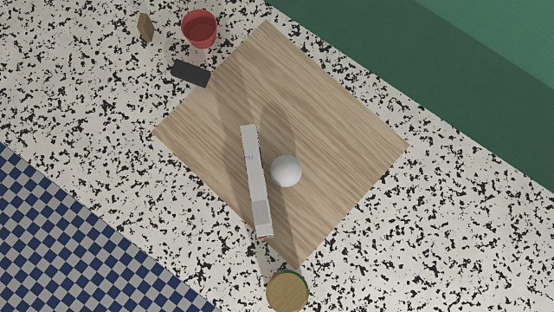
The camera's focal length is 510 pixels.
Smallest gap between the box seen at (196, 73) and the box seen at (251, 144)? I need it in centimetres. 13
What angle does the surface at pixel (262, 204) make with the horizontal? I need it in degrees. 0
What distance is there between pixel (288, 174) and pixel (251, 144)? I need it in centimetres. 9
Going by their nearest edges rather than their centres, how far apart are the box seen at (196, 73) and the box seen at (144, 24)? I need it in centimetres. 7
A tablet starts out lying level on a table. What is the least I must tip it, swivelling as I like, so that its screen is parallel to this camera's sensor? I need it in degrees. 12
